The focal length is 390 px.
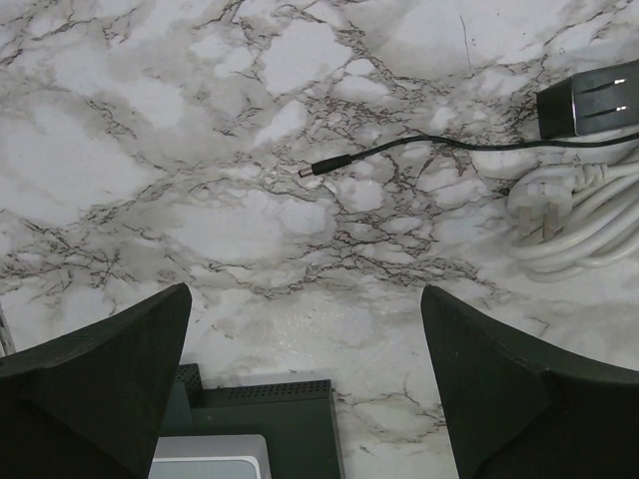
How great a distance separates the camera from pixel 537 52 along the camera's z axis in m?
0.238

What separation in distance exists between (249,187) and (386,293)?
121 millimetres

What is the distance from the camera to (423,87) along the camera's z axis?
0.248 m

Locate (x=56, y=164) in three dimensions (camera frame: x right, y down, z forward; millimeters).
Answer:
(-191, -57, 278)

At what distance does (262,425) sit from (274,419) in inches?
0.40

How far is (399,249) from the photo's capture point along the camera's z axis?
268mm

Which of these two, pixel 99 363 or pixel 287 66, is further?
pixel 287 66

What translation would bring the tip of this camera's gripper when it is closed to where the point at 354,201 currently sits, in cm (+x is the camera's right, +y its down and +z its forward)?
(2.8, -4.8, 11.6)

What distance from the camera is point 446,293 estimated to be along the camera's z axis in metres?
0.131

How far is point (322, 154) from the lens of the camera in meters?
0.261

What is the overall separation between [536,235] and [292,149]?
0.535ft

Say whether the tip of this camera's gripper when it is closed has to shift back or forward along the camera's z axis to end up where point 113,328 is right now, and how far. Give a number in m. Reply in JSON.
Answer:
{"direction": "back", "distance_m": 0.051}

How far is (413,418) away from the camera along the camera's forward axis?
291 millimetres

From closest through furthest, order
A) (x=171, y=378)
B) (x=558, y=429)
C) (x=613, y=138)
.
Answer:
(x=558, y=429) < (x=171, y=378) < (x=613, y=138)

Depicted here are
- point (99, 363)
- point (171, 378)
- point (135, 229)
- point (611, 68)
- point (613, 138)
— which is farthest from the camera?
point (135, 229)

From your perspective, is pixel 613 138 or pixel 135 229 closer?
pixel 613 138

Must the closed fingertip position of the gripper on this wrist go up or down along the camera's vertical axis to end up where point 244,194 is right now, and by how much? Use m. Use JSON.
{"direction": "up", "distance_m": 0.053}

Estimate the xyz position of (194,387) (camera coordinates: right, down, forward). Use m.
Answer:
(-0.095, 0.106, 0.288)

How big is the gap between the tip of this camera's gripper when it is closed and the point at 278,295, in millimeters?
137

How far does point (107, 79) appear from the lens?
0.263 metres

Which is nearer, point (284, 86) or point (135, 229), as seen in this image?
point (284, 86)

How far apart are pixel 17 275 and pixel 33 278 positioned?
0.013 m

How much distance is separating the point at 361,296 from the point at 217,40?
0.197 meters

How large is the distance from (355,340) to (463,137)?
15.7cm

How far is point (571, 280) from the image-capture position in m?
0.262

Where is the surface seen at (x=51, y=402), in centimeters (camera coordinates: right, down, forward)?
(-5.1, 3.0, 7.3)

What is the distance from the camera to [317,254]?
0.274m
